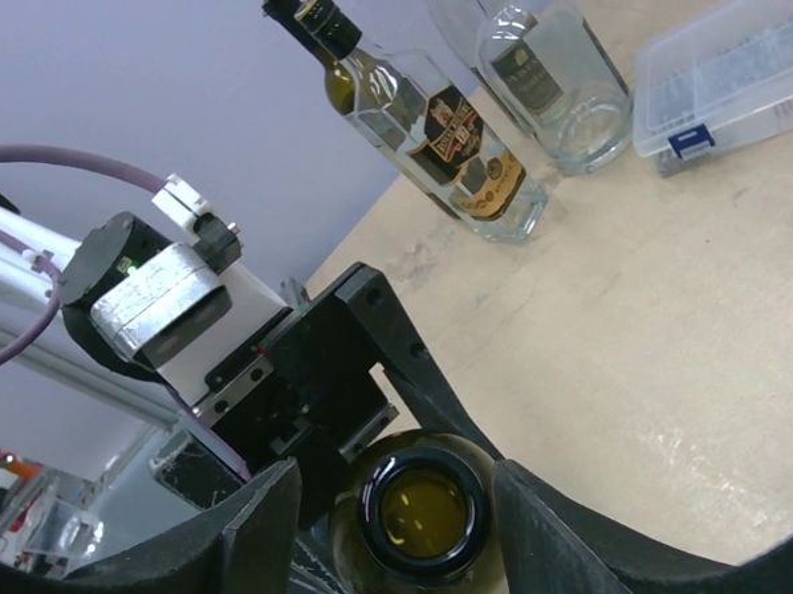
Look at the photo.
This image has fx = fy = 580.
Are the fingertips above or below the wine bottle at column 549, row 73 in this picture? Below
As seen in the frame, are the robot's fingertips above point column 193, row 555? Yes
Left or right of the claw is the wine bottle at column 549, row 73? Right
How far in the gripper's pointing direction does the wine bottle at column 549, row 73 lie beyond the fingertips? 408 millimetres
